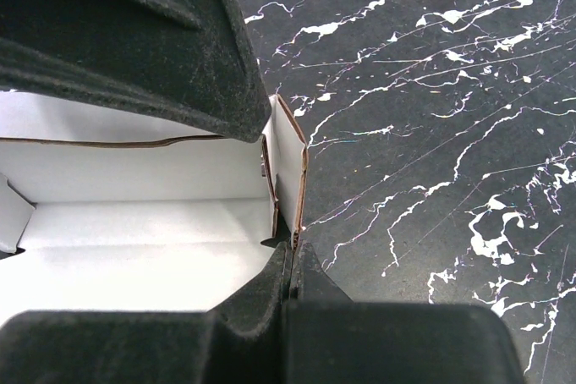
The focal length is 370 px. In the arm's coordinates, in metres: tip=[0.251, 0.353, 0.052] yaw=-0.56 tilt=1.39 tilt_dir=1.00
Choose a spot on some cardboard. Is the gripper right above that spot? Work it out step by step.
Cardboard: at (134, 200)
Going straight down, the gripper lands at: (291, 279)
Offset right in the image ~ -0.080 m
Offset up in the image ~ 0.037 m
Image right, in the arm's axes = (cos(yaw), sin(yaw)) = (cos(-0.56), sin(-0.56)) = (0.847, -0.531)
Image up, in the arm's axes = (-sin(yaw), cos(yaw)) = (0.531, 0.847)
Move = offset right * image right + offset up * image up = -0.080 * (0.847, -0.531) + 0.037 * (0.531, 0.847) = (-0.048, 0.074) m
New position = tip + move = (0.251, 0.353) + (-0.048, 0.074) = (0.203, 0.427) m
Length of the move = sqrt((-0.048)**2 + 0.074**2) = 0.088 m
Lined up (within 0.02 m)? 0.088 >= 0.02, so no
